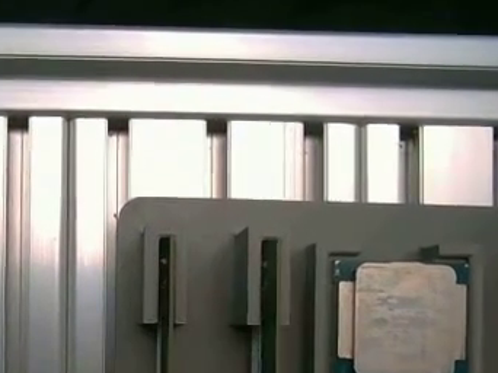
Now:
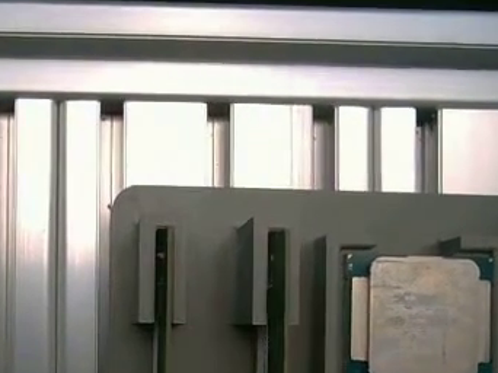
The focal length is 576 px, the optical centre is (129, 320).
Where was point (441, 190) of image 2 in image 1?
[423, 200]
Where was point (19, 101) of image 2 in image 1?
[33, 118]
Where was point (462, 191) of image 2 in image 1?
[441, 202]
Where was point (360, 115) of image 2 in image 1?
[347, 131]
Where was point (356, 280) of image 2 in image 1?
[342, 284]
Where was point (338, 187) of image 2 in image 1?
[327, 198]
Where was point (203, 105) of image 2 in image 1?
[202, 122]
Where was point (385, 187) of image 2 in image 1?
[370, 198]
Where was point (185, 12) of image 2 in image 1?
[186, 36]
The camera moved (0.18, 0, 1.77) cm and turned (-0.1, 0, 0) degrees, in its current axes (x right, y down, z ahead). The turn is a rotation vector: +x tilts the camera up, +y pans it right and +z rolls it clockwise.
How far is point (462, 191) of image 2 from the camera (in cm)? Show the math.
In image 1: (441, 202)
Lens distortion: small
Without the rotation = (441, 202) rotated by (0.1, 0, 0) degrees = (441, 201)
Parallax in x = 441 − 462 = -21 px
Pixels from centre = 441 − 129 = 312 px
Depth = (focal length × move right − pixels from centre × move ahead) / parallax = (576 × 0.18 − 312 × 1.77) / (-21) = (103.68 − 552.24) / (-21) = -448.56 / (-21) = 21.4 cm
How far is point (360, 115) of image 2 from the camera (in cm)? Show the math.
In image 1: (347, 131)
Lens distortion: small
Without the rotation = (347, 131) rotated by (0.1, 0, 0) degrees = (347, 130)
Parallax in y = 130 − 115 = 15 px
Pixels from centre = 130 − 320 = -190 px
Depth = (focal length × move down − pixels from centre × move ahead) / parallax = (576 × 0 − (-190) × 1.77) / 15 = (0 − (-336.3)) / 15 = 336.3 / 15 = 22.4 cm
